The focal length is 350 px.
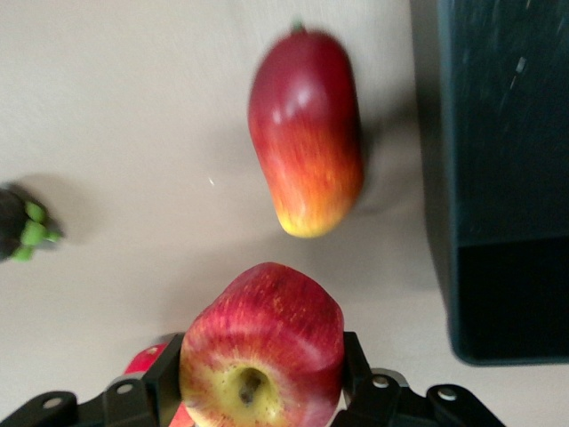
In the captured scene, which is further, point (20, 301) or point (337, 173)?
point (20, 301)

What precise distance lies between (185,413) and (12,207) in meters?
0.211

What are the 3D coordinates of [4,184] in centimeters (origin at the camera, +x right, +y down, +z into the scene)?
(-23.6, -2.7, 28.4)

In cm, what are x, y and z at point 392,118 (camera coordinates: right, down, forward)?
(6.6, -6.2, 21.6)

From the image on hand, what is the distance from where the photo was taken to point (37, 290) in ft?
1.090

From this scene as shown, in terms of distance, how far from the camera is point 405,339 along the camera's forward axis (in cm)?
28.9

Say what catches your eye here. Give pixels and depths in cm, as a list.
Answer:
- black box [507,178]: 22.0 cm
- red-yellow apple [262,342]: 12.0 cm
- mangosteen [22,227]: 26.6 cm
- mango [307,133]: 17.2 cm

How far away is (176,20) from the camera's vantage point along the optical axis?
0.690 feet

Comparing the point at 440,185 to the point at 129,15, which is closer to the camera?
the point at 440,185

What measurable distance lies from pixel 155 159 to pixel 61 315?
0.211m

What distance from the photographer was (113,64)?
22.7 centimetres

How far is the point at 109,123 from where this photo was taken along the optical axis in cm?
24.6

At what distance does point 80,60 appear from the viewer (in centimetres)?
23.0

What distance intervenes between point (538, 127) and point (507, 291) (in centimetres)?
10.0

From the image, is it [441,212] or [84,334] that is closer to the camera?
[441,212]

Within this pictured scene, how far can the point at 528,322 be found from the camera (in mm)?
173

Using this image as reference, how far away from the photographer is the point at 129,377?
0.381 feet
